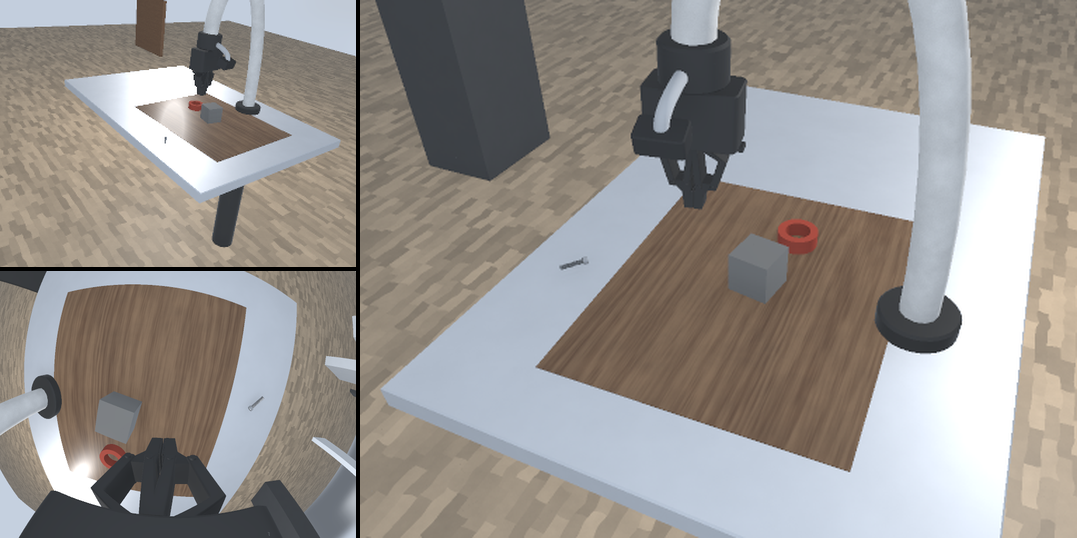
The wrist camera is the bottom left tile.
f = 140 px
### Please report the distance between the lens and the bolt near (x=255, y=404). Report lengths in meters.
0.219 m

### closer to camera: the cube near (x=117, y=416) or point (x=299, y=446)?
The cube near (x=117, y=416)

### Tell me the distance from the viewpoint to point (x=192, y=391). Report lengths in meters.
0.215 m

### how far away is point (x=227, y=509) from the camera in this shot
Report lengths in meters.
1.296 m

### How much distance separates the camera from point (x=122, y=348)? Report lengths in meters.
0.190 m

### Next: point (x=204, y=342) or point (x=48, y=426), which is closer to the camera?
Point (x=204, y=342)

